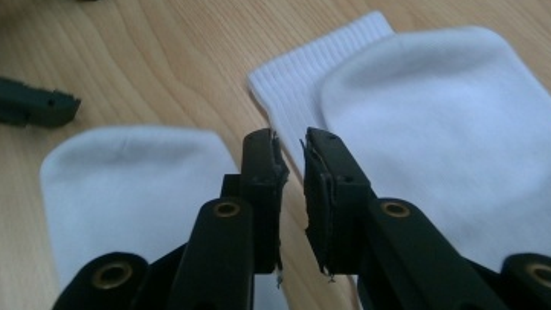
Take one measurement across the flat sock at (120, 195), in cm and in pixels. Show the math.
True size ~ 8.3 cm
Endpoints: (47, 217), (233, 163)
Size in pixels = sqrt((233 - 47)**2 + (217 - 163)**2) = 194 px
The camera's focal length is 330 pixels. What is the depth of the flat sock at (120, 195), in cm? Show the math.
Distance from the camera = focal length * true size / size in pixels = 330 * 8.3 / 194 = 14.1 cm
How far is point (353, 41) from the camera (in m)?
0.148
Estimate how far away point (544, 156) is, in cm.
12.3
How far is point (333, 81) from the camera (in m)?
0.135
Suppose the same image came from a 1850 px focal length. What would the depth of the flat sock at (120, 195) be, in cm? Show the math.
Distance from the camera = focal length * true size / size in pixels = 1850 * 8.3 / 194 = 79.1 cm
